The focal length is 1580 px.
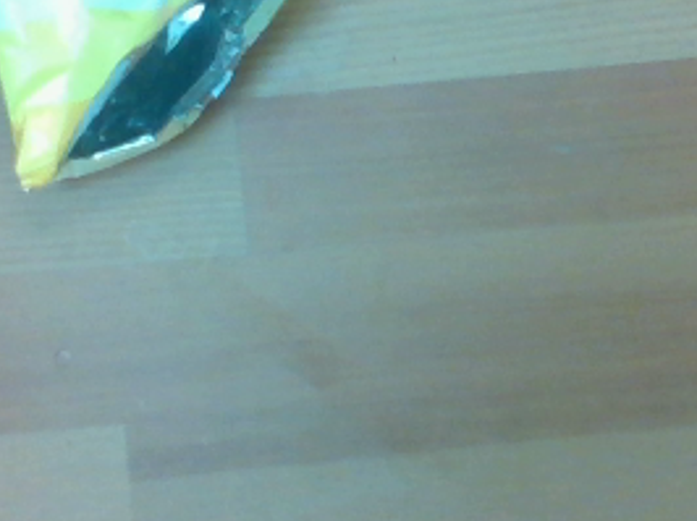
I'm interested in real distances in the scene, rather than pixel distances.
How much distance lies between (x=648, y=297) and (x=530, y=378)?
3.9 centimetres

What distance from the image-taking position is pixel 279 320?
43.2cm

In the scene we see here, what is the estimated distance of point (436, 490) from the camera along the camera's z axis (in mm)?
433

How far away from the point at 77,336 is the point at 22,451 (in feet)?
0.114

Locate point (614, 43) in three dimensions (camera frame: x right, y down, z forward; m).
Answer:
(0.072, -0.059, 0.426)

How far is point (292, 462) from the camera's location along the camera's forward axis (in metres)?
0.434

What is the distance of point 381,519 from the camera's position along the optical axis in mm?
434

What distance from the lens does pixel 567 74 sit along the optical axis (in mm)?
426

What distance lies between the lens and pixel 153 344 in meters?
0.434

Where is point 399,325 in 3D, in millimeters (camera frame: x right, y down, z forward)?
(14, 18, 431)

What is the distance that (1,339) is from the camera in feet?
1.432

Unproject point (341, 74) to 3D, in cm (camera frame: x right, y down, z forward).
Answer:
(-0.2, -5.1, 42.9)

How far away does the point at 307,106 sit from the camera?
429 mm

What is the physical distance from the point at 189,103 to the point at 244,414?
8.6 centimetres

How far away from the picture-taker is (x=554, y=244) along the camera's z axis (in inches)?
16.87

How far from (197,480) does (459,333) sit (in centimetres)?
8.1

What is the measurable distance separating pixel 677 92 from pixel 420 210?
76mm

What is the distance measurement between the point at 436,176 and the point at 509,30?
4.4 centimetres
